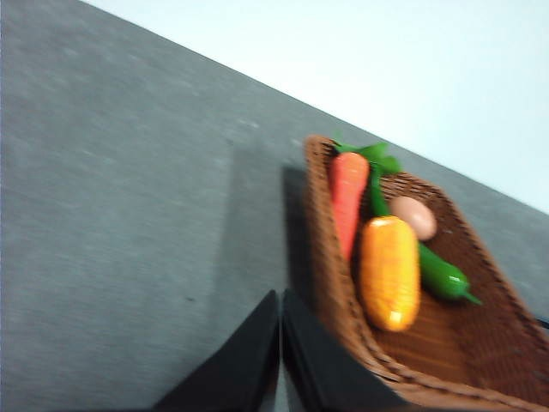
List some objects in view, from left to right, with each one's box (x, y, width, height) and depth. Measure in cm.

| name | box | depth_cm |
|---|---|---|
| brown basket | [305, 136, 244, 276] | 31.6 |
| orange carrot | [329, 152, 41, 108] | 39.0 |
| yellow vegetable | [359, 215, 61, 116] | 28.7 |
| brown egg | [389, 197, 48, 43] | 42.3 |

